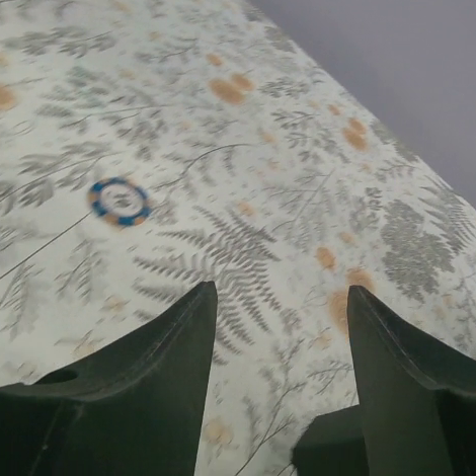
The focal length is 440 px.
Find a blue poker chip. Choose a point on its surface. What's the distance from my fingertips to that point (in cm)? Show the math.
Where the fingertips would meet: at (284, 292), depth ≈ 14.9 cm
Blue poker chip: at (116, 197), depth ≈ 29.0 cm
Forward = object depth − fingertip depth = 29.0 − 14.9 = 14.1 cm
Right of the fingertips ≈ -11.4 cm
Down from the fingertips ≈ -4.5 cm
Straight-line distance = √(forward² + right² + down²) = √(14.1² + (-11.4)² + (-4.5)²) = 18.7 cm
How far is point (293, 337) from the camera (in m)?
0.302
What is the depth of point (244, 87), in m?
0.479
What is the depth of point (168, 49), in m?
0.442
